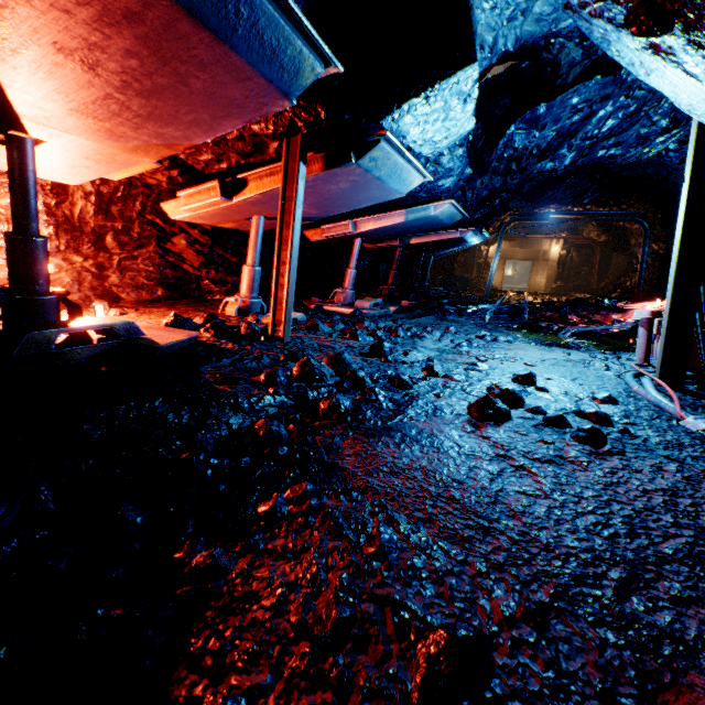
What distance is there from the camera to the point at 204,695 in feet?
2.79

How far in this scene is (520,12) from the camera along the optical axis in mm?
3760

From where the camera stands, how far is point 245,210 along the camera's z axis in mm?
4492

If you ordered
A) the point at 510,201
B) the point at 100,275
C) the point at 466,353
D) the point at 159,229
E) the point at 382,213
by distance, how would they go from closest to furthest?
1. the point at 466,353
2. the point at 100,275
3. the point at 159,229
4. the point at 382,213
5. the point at 510,201

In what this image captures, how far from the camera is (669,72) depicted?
7.25 ft

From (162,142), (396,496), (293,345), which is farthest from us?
(293,345)

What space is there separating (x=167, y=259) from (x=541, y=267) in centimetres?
2546

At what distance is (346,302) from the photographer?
816 cm

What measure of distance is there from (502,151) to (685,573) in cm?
784

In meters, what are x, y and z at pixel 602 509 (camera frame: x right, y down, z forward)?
(1.12, 0.70, 1.58)

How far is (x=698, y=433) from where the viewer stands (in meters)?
2.43

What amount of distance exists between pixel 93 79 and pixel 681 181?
13.1m

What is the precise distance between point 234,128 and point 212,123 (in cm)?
18

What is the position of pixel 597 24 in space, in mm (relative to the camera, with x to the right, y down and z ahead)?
(1653, -2210, 2377)

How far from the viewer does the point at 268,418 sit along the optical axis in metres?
2.06

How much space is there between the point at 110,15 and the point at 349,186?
2.70 meters

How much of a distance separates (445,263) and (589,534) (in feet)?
71.8

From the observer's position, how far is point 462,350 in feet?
15.8

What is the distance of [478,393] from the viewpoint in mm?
3008

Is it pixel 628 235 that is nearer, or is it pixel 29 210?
pixel 29 210

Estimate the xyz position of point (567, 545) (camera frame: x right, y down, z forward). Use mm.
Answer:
(821, 737, 1344)

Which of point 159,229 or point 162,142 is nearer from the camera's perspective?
point 162,142

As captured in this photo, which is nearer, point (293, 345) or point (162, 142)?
point (162, 142)
